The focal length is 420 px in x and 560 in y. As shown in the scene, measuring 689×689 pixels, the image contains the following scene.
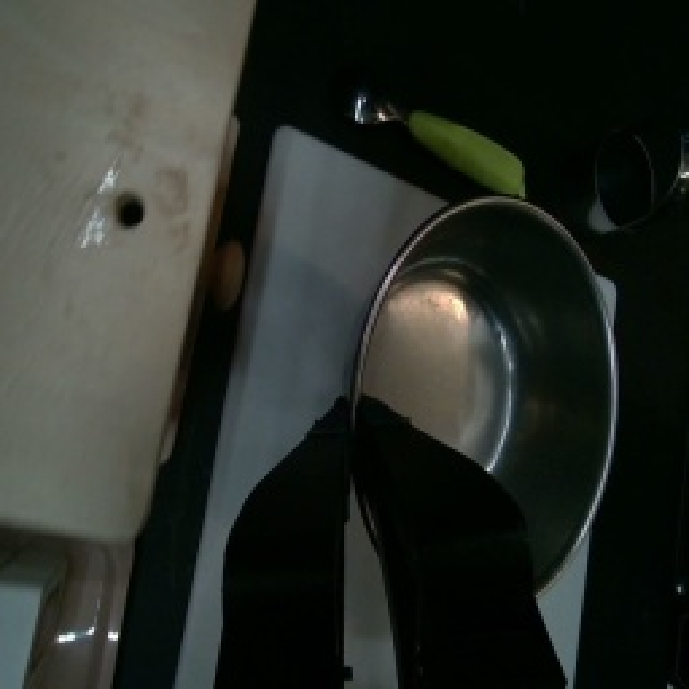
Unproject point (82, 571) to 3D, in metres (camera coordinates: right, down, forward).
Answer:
(-0.134, 0.086, 0.212)

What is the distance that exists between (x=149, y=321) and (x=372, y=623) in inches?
8.13

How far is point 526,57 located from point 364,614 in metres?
0.32

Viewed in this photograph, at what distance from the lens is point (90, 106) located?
0.13 meters

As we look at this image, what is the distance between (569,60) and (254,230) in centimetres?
26.5

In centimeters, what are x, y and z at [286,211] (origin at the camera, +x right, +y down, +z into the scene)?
(-3.6, -6.2, 25.4)

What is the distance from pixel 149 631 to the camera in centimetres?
23.2

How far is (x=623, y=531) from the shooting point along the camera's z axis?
0.34 meters

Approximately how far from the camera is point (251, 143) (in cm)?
24.9

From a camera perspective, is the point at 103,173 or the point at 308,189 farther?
the point at 308,189

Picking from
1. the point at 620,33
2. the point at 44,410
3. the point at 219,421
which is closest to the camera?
the point at 44,410

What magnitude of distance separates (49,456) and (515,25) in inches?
13.64

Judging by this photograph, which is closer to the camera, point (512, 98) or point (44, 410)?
point (44, 410)

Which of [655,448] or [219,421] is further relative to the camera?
[655,448]

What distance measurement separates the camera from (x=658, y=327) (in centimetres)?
35.2

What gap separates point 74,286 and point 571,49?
36.2cm

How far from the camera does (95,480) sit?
12.6 centimetres

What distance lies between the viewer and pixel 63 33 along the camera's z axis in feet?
0.41

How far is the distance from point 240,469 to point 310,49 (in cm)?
19.6

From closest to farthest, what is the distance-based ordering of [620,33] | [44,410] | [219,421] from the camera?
[44,410], [219,421], [620,33]

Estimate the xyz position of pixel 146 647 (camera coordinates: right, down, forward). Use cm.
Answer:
(-11.0, 12.5, 23.2)

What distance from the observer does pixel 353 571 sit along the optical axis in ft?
0.86

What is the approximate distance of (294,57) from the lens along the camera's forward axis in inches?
10.11
